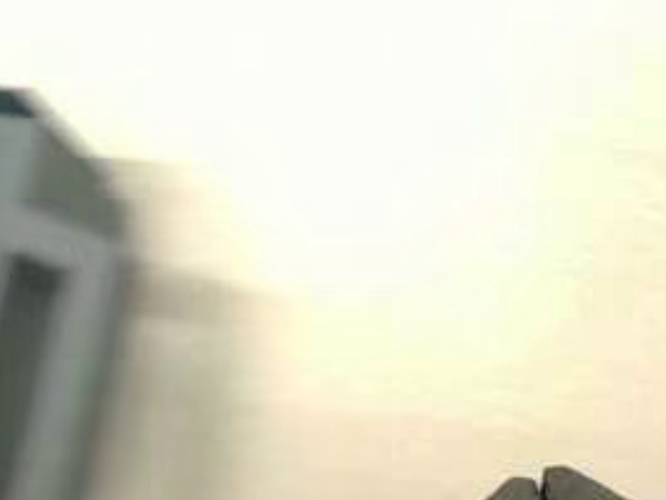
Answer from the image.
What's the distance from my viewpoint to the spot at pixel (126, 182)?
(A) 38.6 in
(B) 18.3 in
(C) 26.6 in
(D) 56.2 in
B
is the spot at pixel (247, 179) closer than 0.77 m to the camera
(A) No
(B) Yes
B
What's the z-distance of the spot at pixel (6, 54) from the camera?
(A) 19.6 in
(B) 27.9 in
A
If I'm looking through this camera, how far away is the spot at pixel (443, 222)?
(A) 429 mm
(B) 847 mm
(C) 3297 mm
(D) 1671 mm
A
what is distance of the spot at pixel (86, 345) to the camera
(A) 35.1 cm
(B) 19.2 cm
A
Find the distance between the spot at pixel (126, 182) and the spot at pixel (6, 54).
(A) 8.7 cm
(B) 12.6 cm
A
